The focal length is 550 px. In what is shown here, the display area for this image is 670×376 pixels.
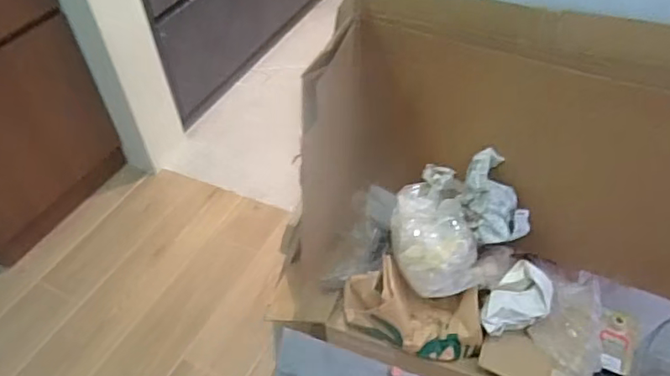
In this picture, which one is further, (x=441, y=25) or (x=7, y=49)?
(x=7, y=49)

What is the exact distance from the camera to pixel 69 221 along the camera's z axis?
6.497 ft

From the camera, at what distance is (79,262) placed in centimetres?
184.9

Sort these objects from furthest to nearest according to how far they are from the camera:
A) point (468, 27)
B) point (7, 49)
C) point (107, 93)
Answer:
point (107, 93) > point (7, 49) > point (468, 27)

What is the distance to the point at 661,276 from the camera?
1.126 m

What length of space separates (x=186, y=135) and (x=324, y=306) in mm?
1155

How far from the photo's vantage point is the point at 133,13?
6.109 feet

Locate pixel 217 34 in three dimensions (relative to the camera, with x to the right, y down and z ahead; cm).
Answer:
(-50.4, -65.4, 234.0)

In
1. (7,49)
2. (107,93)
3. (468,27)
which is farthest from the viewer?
(107,93)

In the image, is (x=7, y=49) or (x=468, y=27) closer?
(x=468, y=27)

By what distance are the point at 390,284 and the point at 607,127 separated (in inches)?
21.44

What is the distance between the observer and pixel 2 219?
1.827 metres

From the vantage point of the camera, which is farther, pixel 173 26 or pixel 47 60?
pixel 173 26

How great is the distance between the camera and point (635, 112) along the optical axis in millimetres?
1057

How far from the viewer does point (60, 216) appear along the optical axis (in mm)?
1991

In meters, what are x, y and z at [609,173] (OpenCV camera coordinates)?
(0.575, -0.031, 1.147)

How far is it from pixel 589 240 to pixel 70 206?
1.732 meters

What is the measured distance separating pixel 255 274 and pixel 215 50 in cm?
108.6

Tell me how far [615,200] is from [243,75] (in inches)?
70.83

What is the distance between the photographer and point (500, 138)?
4.134 feet

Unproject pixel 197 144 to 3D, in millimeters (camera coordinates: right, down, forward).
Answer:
(-551, -174, 2202)

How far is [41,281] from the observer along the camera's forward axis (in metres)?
1.790

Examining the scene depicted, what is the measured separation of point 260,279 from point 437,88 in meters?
0.859
